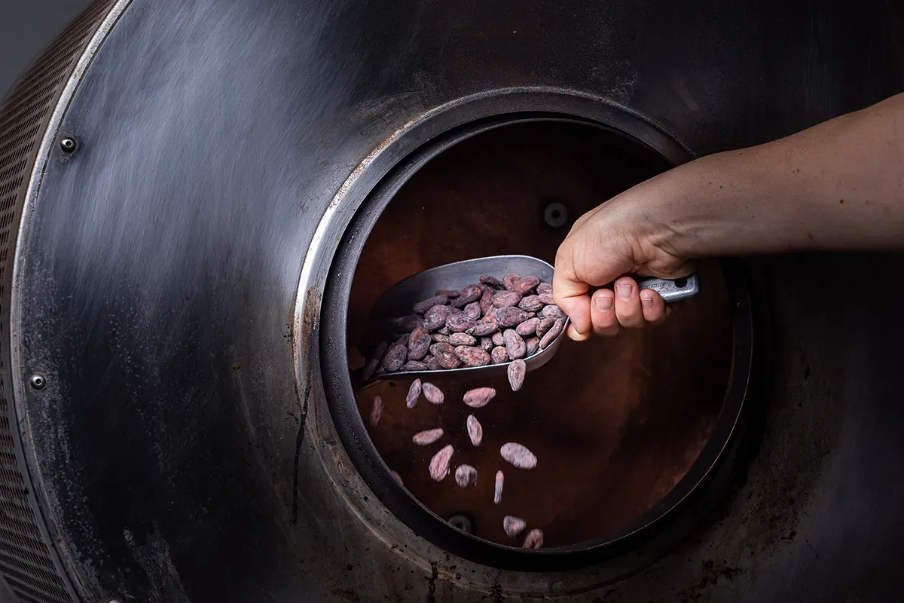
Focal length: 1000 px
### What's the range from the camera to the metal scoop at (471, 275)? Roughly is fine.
704 millimeters.

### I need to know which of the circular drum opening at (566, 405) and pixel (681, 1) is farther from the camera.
The circular drum opening at (566, 405).

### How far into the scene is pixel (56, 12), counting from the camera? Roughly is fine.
943 millimeters.

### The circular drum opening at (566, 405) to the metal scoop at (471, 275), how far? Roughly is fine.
146 millimeters.

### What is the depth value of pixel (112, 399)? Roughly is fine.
532 millimeters.

